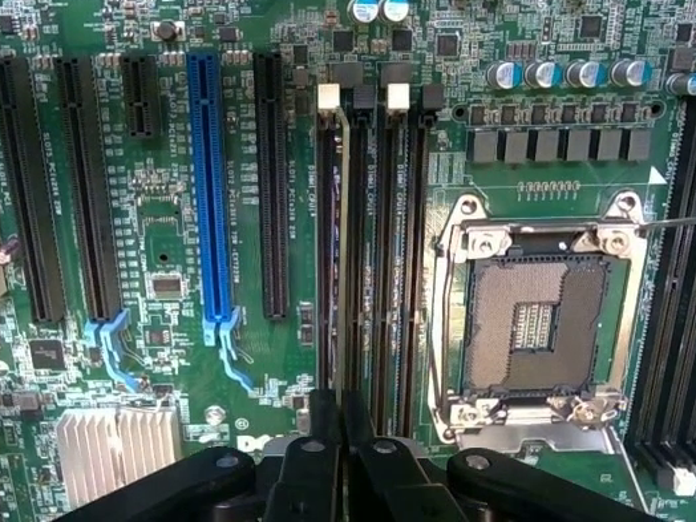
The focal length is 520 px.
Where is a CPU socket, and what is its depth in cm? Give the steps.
Location: (533, 303)
Opposite edges: (428, 322), (634, 322)
Size in the image = 634 − 428 = 206 px
Physical size ≈ 7.8 cm
Distance = focal length × physical size ÷ size in the image = 520 × 7.8 ÷ 206 = 19.7 cm
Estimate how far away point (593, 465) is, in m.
0.214
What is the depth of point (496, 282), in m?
0.187
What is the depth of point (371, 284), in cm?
18.9
